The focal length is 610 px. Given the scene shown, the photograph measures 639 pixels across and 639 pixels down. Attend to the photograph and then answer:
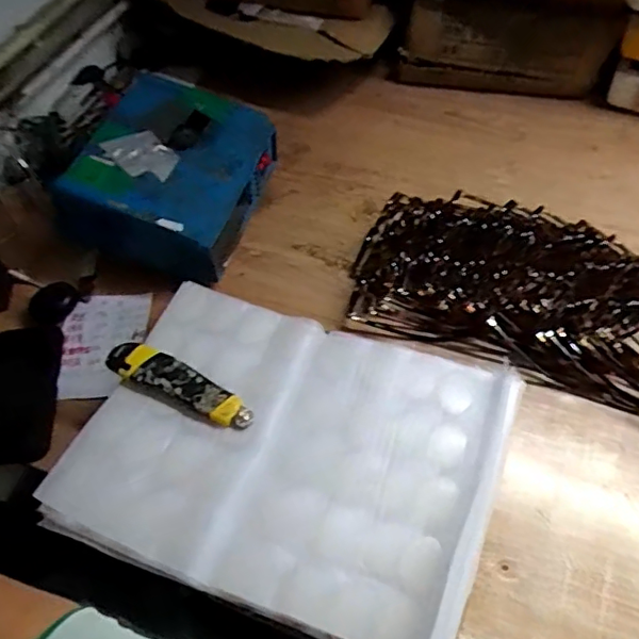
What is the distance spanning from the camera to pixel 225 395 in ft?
1.93

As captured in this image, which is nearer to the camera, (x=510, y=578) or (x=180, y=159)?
(x=510, y=578)

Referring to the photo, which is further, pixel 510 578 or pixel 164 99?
pixel 164 99

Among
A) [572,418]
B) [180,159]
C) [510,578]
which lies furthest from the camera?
[180,159]

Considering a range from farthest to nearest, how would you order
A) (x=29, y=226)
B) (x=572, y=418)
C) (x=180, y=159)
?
(x=29, y=226), (x=180, y=159), (x=572, y=418)

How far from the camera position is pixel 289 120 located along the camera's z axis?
0.95 m

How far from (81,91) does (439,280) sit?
2.088ft

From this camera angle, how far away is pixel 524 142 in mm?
886

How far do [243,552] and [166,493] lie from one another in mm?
89

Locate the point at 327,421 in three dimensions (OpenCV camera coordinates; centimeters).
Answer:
(0.8, 9.7, 58.2)

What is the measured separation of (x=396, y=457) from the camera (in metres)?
0.56

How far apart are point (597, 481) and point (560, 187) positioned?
0.43 metres

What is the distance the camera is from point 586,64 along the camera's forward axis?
2.891ft

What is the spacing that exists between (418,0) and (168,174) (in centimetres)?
48.5

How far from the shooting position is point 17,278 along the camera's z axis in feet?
2.53

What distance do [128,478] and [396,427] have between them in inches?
9.86

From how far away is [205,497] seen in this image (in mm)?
545

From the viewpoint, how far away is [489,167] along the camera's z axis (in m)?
0.86

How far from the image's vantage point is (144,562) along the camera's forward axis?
0.52 m

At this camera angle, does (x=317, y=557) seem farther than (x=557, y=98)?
No

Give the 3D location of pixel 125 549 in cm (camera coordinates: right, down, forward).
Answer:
(-16.7, 19.7, 52.3)

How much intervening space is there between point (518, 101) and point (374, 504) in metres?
0.69

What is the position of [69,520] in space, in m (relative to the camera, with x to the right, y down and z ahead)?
(-0.217, 0.174, 0.528)
